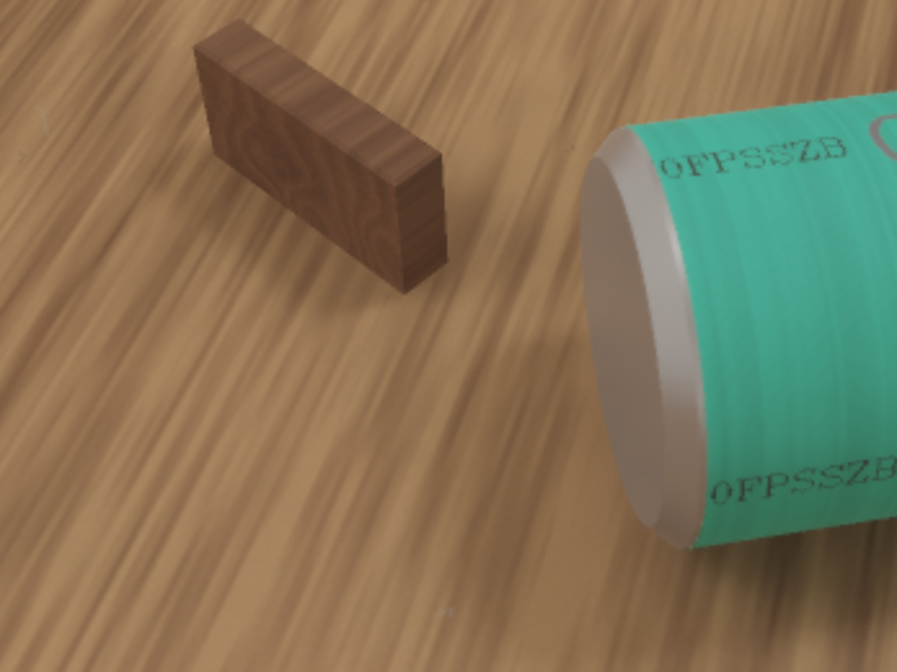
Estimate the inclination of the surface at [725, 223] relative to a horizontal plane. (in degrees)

13°

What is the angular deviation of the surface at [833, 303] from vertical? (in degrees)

51°

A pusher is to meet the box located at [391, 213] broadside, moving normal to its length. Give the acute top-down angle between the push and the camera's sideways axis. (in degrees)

43°

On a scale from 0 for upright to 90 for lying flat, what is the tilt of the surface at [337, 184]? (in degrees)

0°

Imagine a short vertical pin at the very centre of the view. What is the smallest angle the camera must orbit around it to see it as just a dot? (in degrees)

40°

